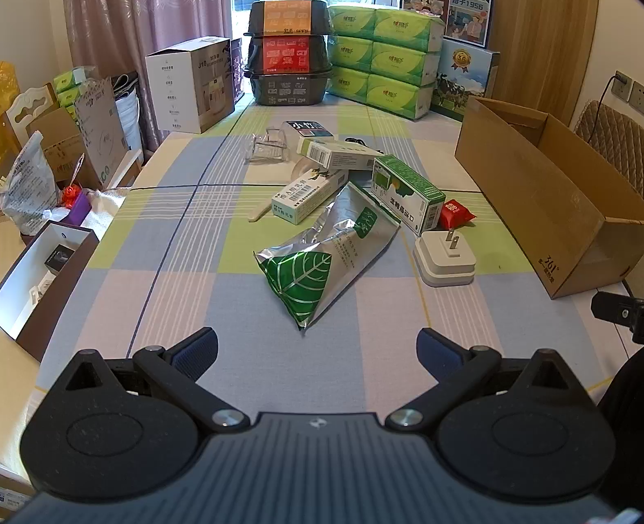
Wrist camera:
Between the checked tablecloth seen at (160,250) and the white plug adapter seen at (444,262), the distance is 32.9cm.
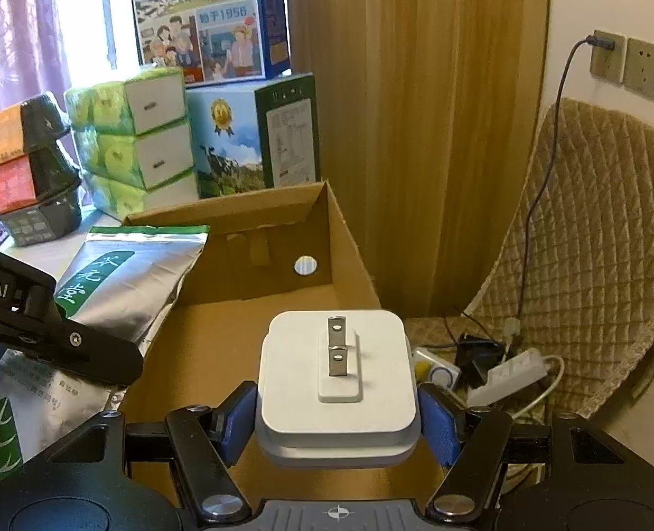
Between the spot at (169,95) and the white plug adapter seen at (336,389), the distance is 51.3cm.
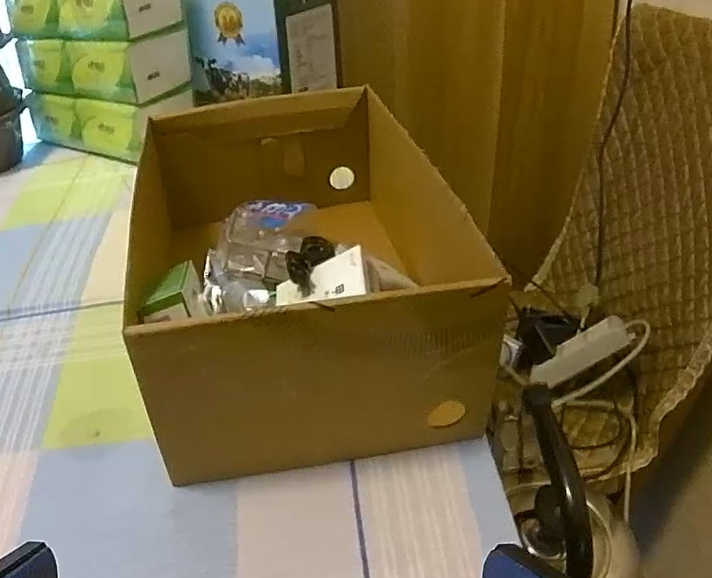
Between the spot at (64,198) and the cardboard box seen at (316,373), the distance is 52.3cm.
